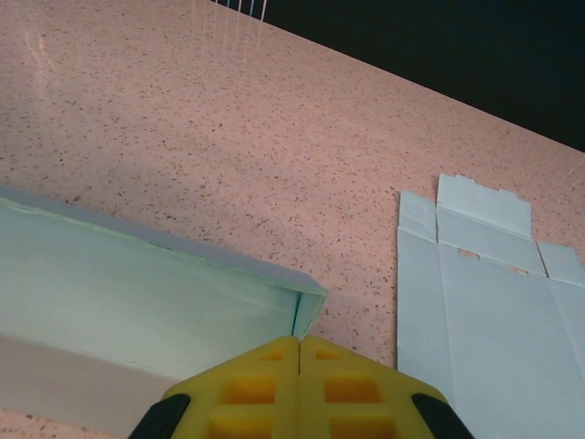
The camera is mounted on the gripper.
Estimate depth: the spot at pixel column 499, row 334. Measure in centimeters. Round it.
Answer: 25 cm
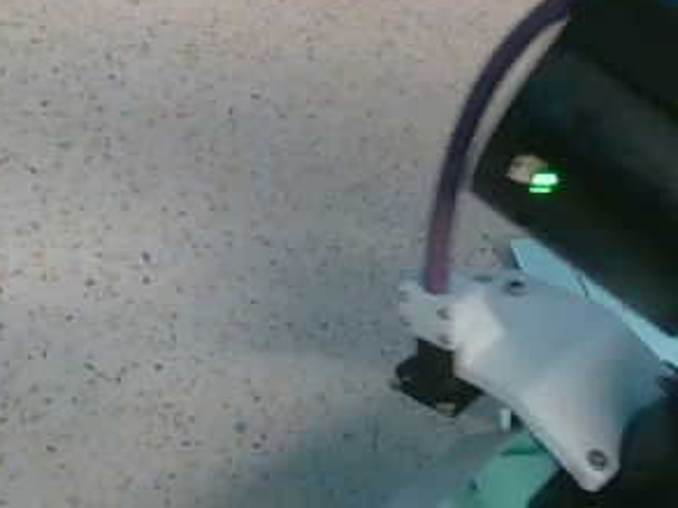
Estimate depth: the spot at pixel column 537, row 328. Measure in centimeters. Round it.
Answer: 26 cm
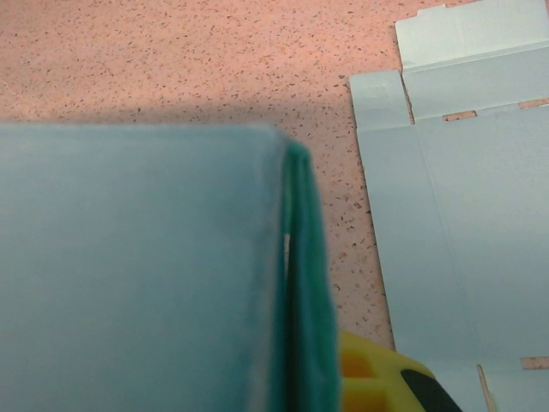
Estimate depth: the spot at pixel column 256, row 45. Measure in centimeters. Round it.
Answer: 28 cm
